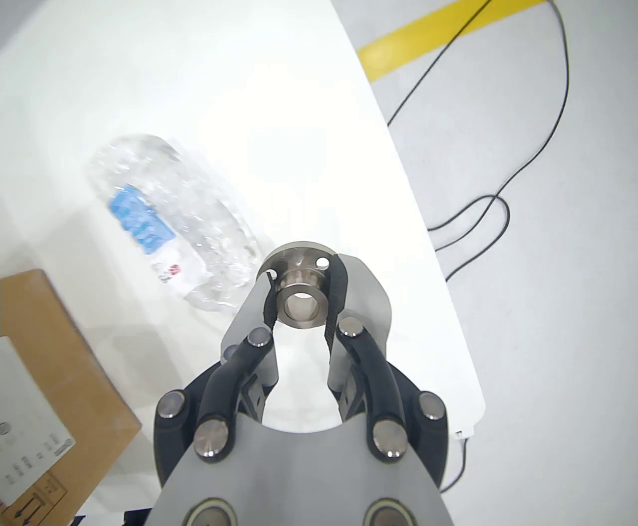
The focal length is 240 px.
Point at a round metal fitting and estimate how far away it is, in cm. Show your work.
Position in the image: (297, 267)
Opposite edges: (288, 325), (298, 241)
Span in pixels = √((298 − 288)² + (325 − 241)²) = 85 px
Physical span ≈ 4.6 cm
Distance from the camera = focal length × physical span ÷ span in pixels = 240 × 4.6 ÷ 85 = 13.0 cm
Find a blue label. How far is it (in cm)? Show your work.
Position in the image: (138, 218)
Opposite edges: (118, 193), (161, 245)
Span in pixels = √((161 − 118)² + (245 − 193)²) = 67 px
Physical span ≈ 4.8 cm
Distance from the camera = focal length × physical span ÷ span in pixels = 240 × 4.8 ÷ 67 = 17.2 cm
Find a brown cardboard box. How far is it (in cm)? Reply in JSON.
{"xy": [56, 355], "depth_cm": 24.4}
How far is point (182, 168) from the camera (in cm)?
18.9
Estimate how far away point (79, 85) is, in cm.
20.2
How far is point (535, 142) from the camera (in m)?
0.663
